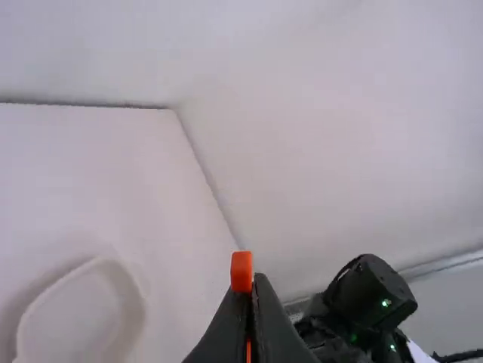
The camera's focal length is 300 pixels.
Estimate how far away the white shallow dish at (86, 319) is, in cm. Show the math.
True span ≈ 16.4 cm
Edge pixels: (26, 310), (144, 310)
Apparent span = 144 − 26 = 118 px
Distance = focal length × true span ÷ apparent span = 300 × 16.4 ÷ 118 = 41.7 cm
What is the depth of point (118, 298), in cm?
47.2
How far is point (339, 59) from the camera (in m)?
0.84
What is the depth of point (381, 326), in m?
0.30
